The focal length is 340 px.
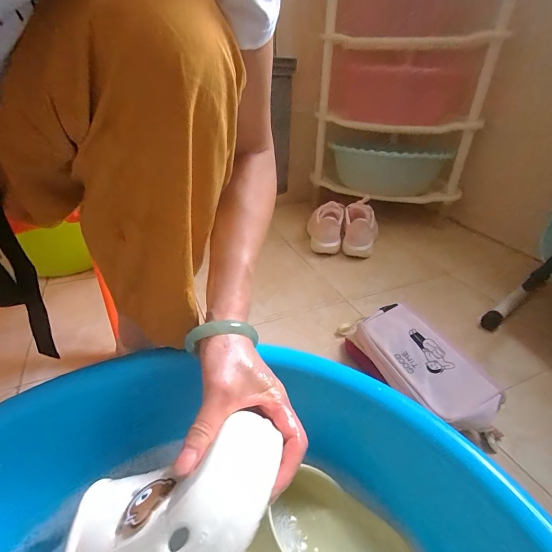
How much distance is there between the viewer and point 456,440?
0.895 feet

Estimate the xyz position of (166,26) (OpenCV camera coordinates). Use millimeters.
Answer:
(-60, -136, 183)

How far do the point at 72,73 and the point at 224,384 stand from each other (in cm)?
22.6

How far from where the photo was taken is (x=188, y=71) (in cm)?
19.6

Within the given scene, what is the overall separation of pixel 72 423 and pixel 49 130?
0.29 m

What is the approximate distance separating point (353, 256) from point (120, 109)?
0.76 m

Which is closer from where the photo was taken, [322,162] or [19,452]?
[19,452]

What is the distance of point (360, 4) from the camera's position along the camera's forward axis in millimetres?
1166

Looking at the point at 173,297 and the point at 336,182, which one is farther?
the point at 336,182

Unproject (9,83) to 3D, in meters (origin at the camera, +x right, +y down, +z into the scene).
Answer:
(-0.172, -0.124, 0.217)

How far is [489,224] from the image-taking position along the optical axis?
97.2cm

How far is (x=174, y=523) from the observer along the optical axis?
20.2cm

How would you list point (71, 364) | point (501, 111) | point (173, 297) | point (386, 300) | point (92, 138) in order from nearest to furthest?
point (92, 138), point (173, 297), point (71, 364), point (386, 300), point (501, 111)

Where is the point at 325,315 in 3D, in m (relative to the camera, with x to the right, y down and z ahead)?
(0.099, 0.079, 0.675)

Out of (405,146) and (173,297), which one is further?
(405,146)

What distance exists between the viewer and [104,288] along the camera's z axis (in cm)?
52.3

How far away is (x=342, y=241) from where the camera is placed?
35.58 inches

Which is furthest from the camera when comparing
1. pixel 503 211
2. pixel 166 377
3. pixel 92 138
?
pixel 503 211

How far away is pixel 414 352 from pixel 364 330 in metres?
0.08

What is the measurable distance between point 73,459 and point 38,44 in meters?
0.36

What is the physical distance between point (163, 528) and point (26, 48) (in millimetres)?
300

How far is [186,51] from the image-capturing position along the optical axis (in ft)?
0.63

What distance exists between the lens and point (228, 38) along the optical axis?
0.21 metres
